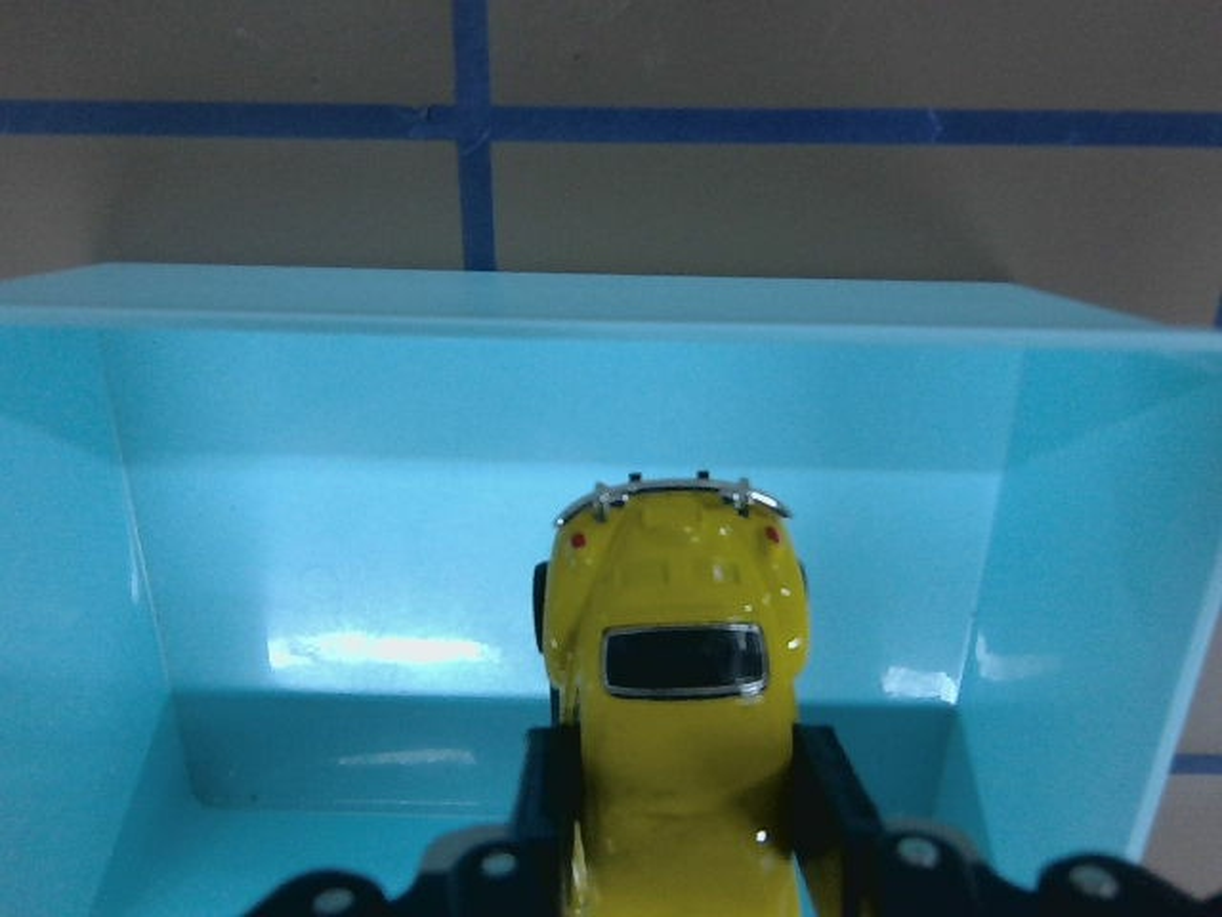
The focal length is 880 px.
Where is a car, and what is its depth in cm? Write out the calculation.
Location: (673, 619)
Edges: (554, 694), (795, 694)
Size in pixels = 795 − 554 = 241 px
Actual size ≈ 4.1 cm
Distance = focal length × actual size ÷ size in pixels = 880 × 4.1 ÷ 241 = 15.0 cm
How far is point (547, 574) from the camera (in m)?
0.154
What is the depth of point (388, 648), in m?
0.327
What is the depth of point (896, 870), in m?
0.109
